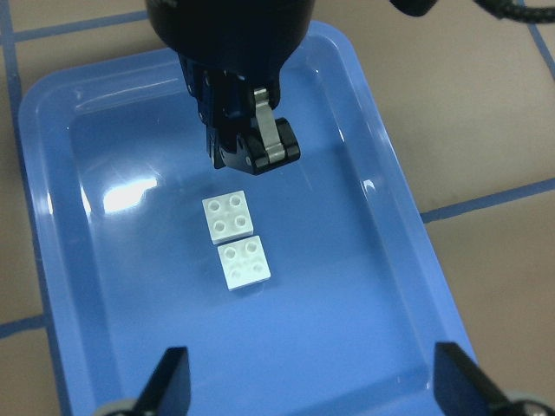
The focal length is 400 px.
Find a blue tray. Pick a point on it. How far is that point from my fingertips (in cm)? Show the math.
Where the fingertips would meet: pixel (308, 353), depth ≈ 16.0 cm
Blue tray: pixel (334, 337), depth ≈ 30.5 cm
Ahead = object depth - fingertip depth = 30.5 - 16.0 = 14.5 cm
Right of the fingertips ≈ 3.0 cm
Down from the fingertips ≈ 4.0 cm
Straight-line distance = √(ahead² + right² + down²) = √(14.5² + 3.0² + 4.0²) = 15.3 cm
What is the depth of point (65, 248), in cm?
27.8
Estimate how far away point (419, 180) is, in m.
0.344
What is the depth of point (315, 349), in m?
0.301
